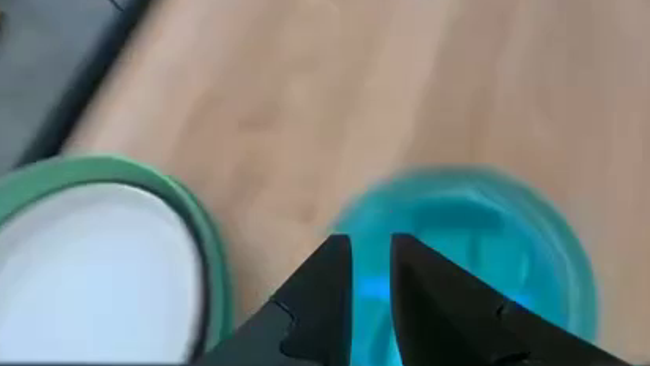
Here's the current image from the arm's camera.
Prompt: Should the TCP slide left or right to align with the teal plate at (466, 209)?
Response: Right, as far as I can tell.

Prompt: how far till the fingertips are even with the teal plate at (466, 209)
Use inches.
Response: 8.4in forward.

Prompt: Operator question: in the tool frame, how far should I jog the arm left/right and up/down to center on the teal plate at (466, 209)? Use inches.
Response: It's 3.4in right and 3.2in down.

